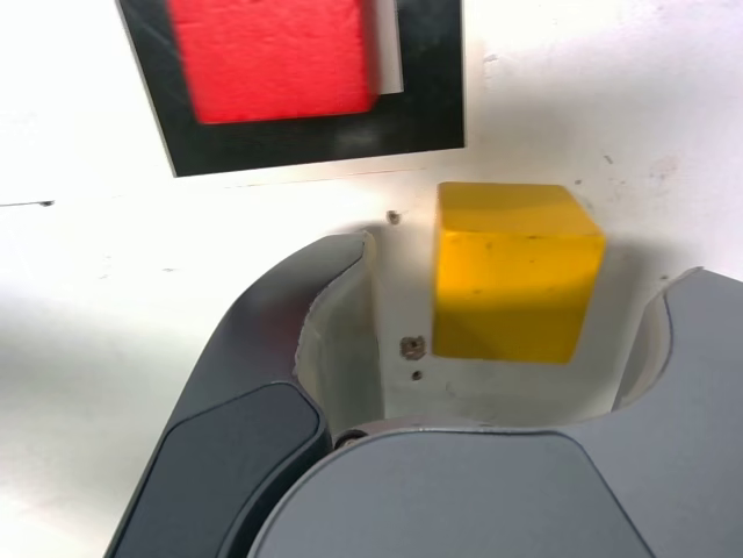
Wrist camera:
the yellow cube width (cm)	4
